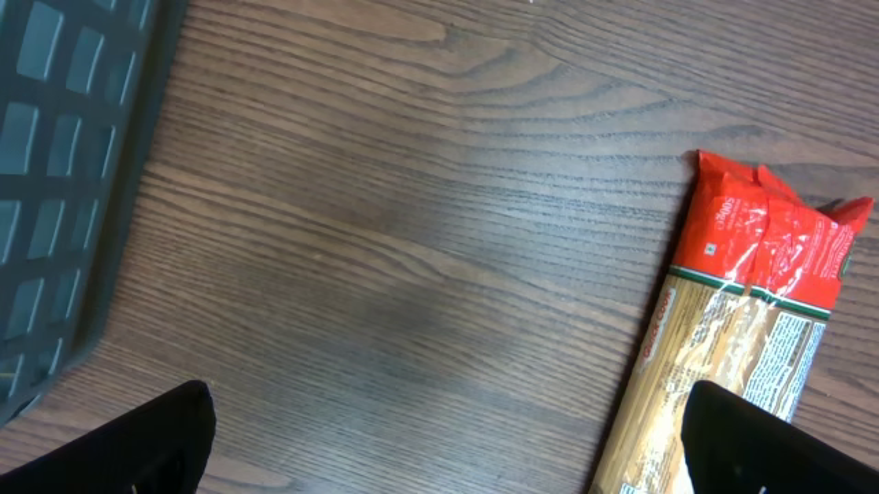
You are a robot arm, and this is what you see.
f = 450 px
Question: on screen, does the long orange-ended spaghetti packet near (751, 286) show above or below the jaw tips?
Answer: above

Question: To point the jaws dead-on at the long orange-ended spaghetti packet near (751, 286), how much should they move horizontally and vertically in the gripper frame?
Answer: right: 158 millimeters; down: 44 millimeters

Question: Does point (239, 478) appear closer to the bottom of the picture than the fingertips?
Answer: yes

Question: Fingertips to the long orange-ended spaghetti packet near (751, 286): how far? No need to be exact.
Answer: roughly 205 millimeters

